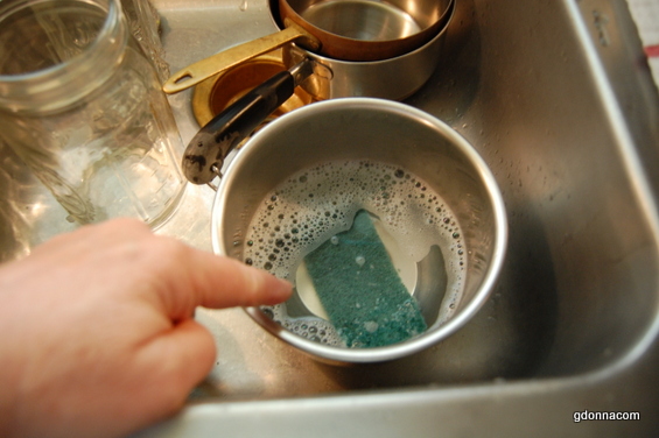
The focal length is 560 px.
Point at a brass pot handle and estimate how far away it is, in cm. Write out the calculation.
Pixel: (237, 57)
Edge pixels: (162, 86), (306, 30)
Span in the image = sqrt((306 - 162)**2 + (86 - 30)**2) = 155 px
Real span ~ 10.2 cm
Depth = focal length * real span / span in the image = 560 * 10.2 / 155 = 36.9 cm
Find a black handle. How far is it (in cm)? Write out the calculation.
Pixel: (233, 127)
Edge pixels: (184, 174), (291, 73)
Span in the image = sqrt((291 - 184)**2 + (174 - 73)**2) = 147 px
Real span ~ 9.4 cm
Depth = focal length * real span / span in the image = 560 * 9.4 / 147 = 35.8 cm
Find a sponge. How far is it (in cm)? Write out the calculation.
Pixel: (363, 288)
Edge pixels: (335, 235), (393, 343)
Span in the image = sqrt((393 - 335)**2 + (343 - 235)**2) = 123 px
Real span ~ 8.4 cm
Depth = focal length * real span / span in the image = 560 * 8.4 / 123 = 38.2 cm
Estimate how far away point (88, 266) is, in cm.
25.2
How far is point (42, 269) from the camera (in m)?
0.249
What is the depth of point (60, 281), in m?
0.247
